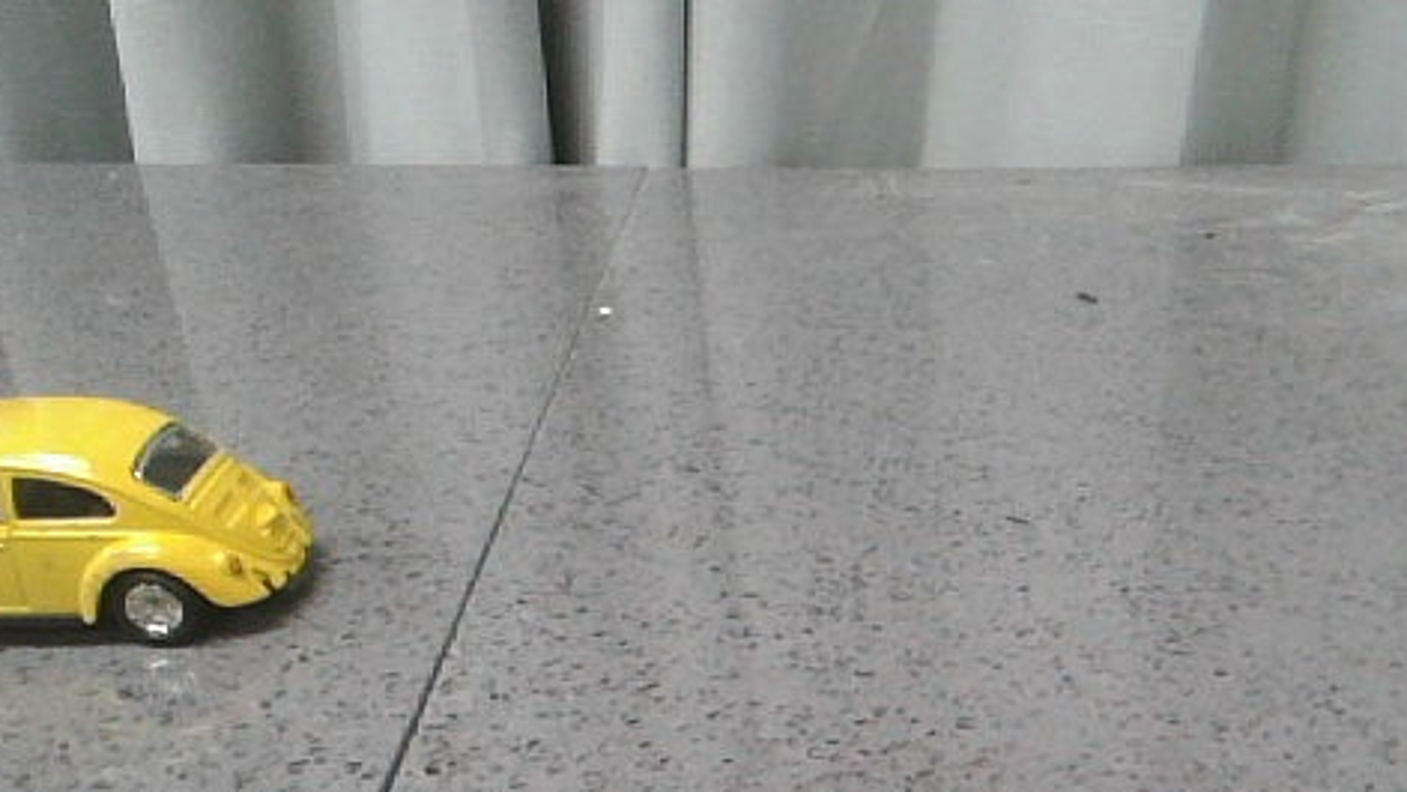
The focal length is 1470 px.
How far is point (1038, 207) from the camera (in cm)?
61.1
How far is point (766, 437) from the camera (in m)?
0.395
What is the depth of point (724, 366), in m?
0.444
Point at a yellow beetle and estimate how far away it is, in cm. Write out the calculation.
Pixel: (88, 509)
Edge pixels: (79, 618), (93, 397)
Size in pixels = sqrt((93 - 79)^2 + (618 - 397)^2) = 221 px
Physical size ≈ 4.8 cm
Depth = focal length * physical size / size in pixels = 1470 * 4.8 / 221 = 31.9 cm
